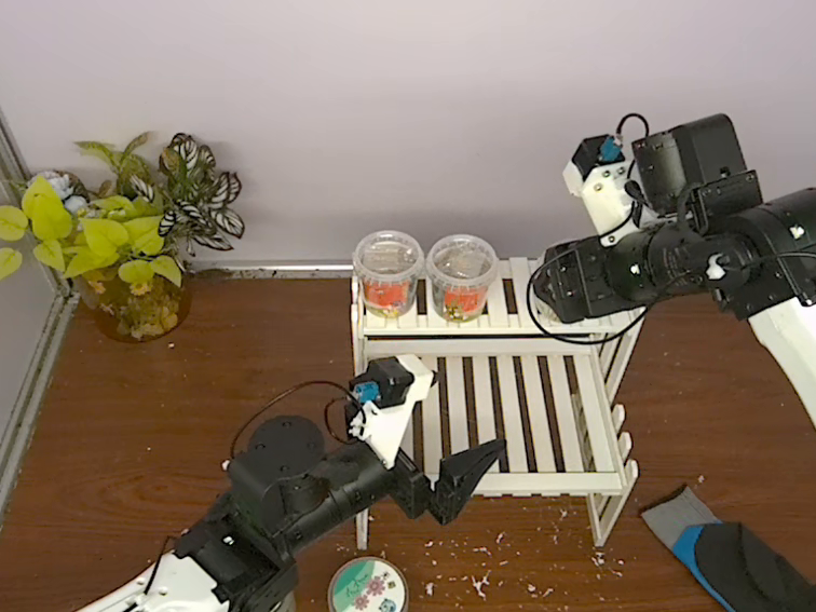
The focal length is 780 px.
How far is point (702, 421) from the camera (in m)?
1.072
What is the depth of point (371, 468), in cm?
65.0
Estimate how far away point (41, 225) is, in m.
0.969
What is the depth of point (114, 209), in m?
1.039
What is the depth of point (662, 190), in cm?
55.5
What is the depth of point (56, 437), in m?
1.068
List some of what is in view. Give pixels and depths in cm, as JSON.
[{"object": "clear container red seeds", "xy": [389, 262], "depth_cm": 76.8}, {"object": "black blue garden glove", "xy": [728, 553], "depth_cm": 92.3}, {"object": "green potted plant", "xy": [125, 239], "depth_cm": 97.8}]
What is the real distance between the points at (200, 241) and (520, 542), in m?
0.555
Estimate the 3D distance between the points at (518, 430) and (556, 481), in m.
0.073
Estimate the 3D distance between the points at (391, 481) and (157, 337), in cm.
61.9
